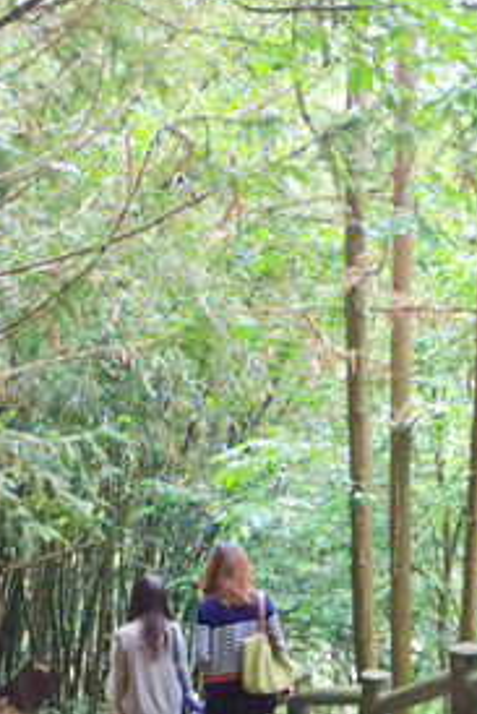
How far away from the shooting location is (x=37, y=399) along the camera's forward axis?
9.66m

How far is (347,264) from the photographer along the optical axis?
8577 mm

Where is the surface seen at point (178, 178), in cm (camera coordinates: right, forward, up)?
(-33, 600, 94)

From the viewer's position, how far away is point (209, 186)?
531 cm

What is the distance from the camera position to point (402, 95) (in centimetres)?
480

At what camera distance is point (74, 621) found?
13.2 meters

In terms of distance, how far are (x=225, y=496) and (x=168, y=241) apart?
4508 millimetres

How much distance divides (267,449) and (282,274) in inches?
67.9

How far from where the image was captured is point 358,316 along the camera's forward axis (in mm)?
8540

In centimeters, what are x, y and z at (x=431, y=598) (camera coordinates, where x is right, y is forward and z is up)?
(233, 1262, -290)

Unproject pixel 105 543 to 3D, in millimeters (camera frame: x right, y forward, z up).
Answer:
(-1531, 12046, -2135)

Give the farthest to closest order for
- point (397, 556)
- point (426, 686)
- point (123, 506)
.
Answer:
point (123, 506) → point (397, 556) → point (426, 686)

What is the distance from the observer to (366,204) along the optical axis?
8674 mm

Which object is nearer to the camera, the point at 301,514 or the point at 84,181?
the point at 84,181

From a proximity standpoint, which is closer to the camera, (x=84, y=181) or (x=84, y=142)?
(x=84, y=142)

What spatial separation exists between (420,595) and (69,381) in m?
5.31

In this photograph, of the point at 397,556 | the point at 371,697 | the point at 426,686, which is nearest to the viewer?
the point at 426,686

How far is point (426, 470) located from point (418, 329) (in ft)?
6.04

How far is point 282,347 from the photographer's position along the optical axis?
30.4 feet

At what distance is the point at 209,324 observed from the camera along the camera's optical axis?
738cm

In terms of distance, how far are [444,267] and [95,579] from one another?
5556 mm

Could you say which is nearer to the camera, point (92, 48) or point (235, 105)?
point (92, 48)

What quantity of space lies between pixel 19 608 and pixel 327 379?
15.6 ft
